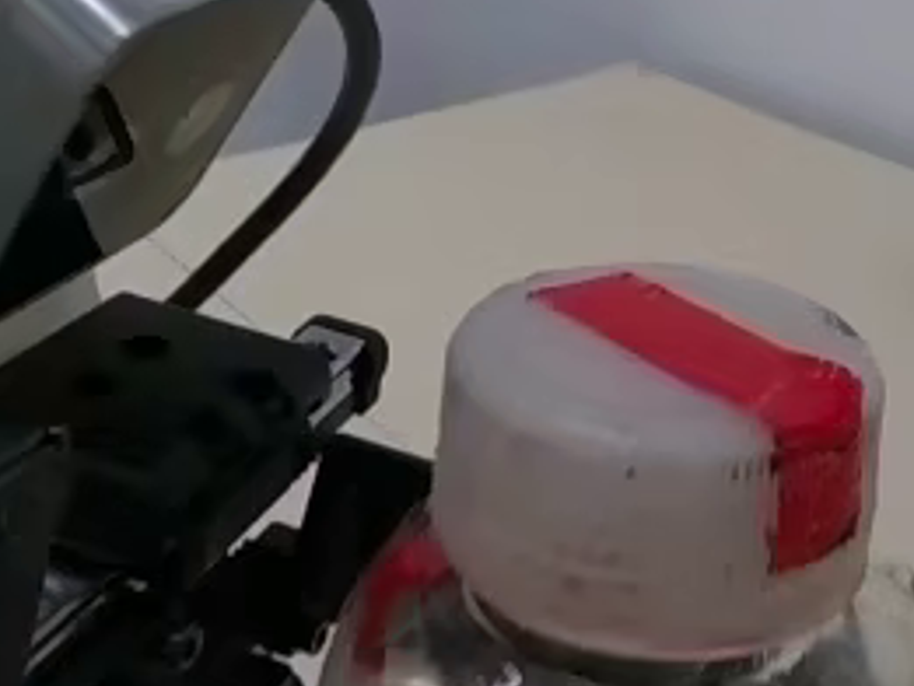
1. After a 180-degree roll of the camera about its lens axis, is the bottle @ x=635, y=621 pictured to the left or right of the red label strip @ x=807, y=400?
Right.
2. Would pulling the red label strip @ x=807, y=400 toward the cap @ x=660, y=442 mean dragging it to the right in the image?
No.
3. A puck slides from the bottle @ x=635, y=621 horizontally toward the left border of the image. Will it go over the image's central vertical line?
Yes.
